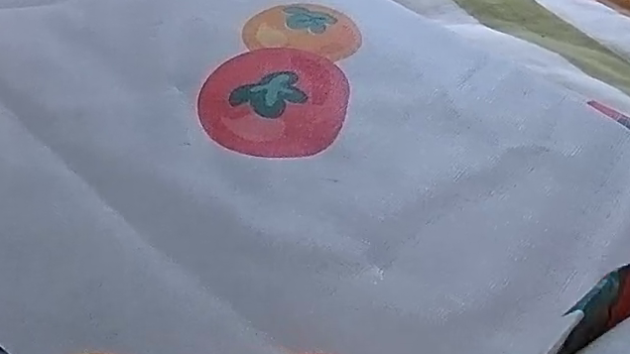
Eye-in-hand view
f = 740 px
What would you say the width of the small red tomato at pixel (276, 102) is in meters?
approx. 0.058 metres
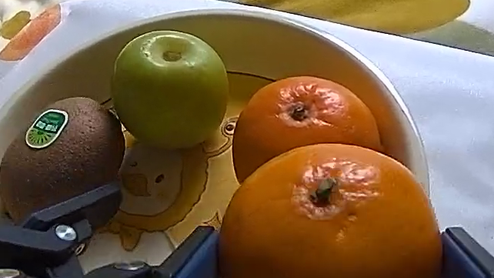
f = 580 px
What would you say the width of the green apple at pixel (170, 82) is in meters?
approx. 0.051 metres
